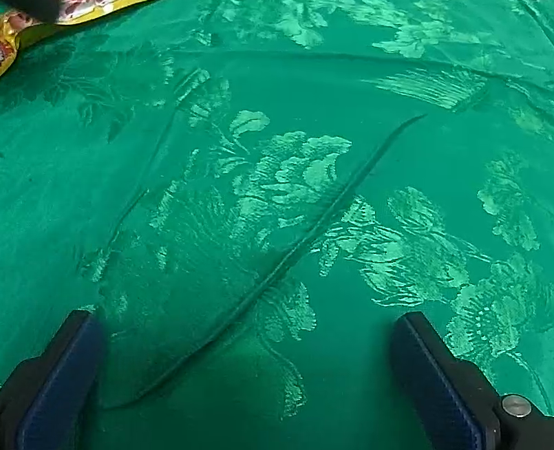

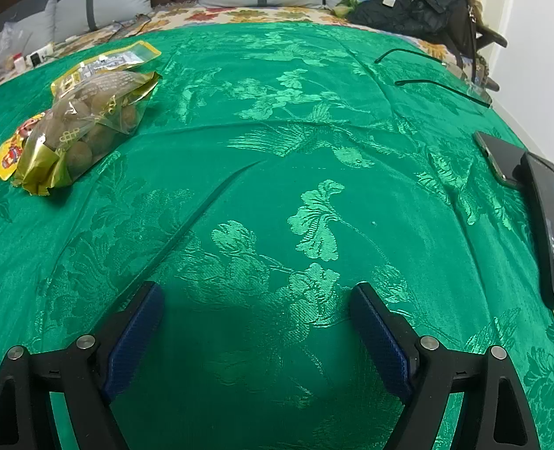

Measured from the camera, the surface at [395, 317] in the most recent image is 89 millimeters away.
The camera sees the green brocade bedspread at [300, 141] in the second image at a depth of 187 millimeters.
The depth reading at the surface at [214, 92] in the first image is 187 millimeters.
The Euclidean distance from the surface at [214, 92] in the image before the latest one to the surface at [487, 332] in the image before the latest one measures 151 millimeters.
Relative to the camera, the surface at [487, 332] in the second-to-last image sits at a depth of 124 millimeters.
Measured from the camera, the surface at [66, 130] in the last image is 135 millimeters away.
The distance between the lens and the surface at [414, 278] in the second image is 128 millimeters.
